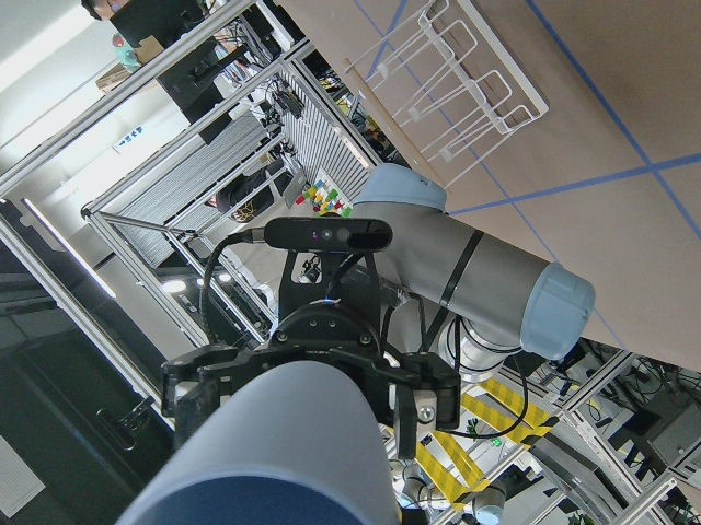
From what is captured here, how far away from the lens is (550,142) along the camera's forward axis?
29.98 inches

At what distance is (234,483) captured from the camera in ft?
0.484

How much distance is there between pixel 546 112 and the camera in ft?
2.332

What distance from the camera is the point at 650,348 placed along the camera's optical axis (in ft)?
3.192

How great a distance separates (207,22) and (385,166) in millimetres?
1054

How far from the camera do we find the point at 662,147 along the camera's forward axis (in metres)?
0.582

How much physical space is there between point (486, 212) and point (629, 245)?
414 mm

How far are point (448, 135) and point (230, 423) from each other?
99.2cm

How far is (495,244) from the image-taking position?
449 mm

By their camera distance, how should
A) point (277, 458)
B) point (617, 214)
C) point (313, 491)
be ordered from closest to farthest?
point (277, 458)
point (313, 491)
point (617, 214)

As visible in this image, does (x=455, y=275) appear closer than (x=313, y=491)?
No

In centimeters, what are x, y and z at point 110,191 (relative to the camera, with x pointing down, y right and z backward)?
(-26.3, -91.9, -192.8)

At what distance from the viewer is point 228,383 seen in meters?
0.257

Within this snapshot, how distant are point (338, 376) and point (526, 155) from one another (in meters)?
0.756

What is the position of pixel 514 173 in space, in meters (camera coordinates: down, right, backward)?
(-0.161, 0.300, -0.926)

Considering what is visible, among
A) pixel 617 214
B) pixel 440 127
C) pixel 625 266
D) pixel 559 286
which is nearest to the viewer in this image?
pixel 559 286

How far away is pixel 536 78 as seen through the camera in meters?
0.685

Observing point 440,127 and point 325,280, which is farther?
point 440,127

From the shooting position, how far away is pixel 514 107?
0.768 metres

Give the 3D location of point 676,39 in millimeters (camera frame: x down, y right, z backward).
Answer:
(-208, 306, -472)

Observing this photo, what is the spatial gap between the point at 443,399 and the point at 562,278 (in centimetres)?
22.7

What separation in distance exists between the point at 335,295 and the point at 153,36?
207.0 cm

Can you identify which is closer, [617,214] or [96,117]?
[617,214]
